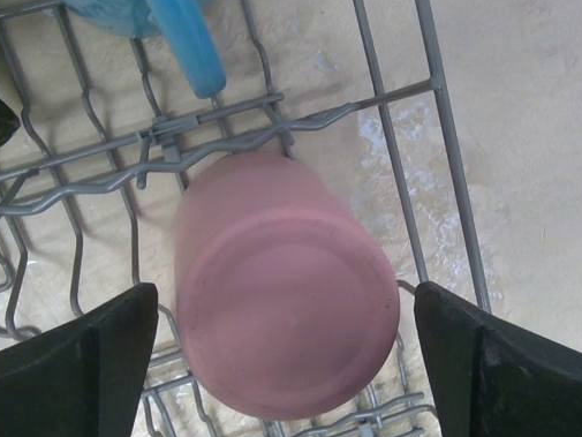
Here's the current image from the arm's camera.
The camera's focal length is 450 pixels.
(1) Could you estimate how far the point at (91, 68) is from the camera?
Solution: Roughly 0.224 metres from the viewpoint.
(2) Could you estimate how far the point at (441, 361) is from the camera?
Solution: Roughly 0.122 metres from the viewpoint.
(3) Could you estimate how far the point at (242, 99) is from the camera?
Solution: Roughly 0.237 metres from the viewpoint.
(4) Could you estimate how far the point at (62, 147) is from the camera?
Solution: Roughly 0.226 metres from the viewpoint.
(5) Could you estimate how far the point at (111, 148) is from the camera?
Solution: Roughly 0.228 metres from the viewpoint.
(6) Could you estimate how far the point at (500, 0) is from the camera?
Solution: Roughly 0.252 metres from the viewpoint.
